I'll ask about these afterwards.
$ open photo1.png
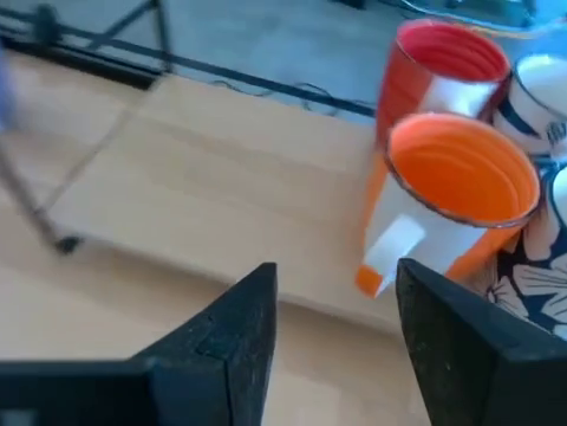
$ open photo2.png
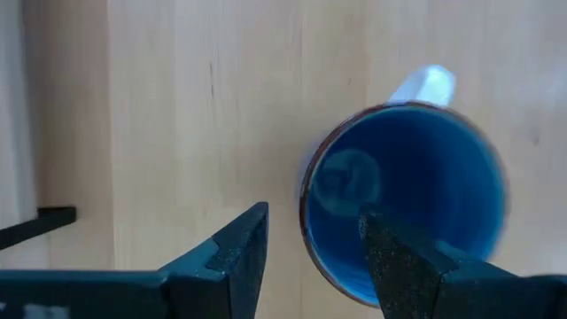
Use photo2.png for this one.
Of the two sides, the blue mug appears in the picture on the right.
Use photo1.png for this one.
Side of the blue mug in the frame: right.
